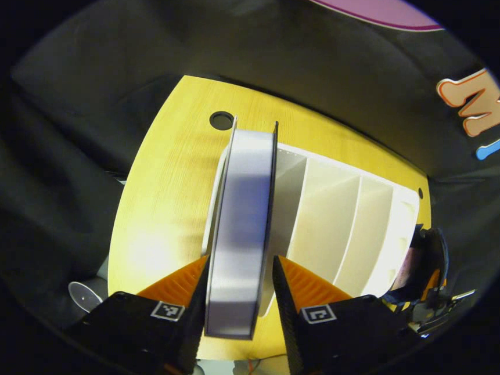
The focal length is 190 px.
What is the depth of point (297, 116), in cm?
42.7
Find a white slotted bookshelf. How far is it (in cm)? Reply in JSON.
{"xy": [341, 222], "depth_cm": 21.5}
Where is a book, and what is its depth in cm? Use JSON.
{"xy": [242, 216], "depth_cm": 12.7}
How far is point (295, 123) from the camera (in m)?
0.420
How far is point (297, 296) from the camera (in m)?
0.086
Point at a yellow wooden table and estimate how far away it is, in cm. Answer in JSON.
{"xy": [166, 193], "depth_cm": 29.8}
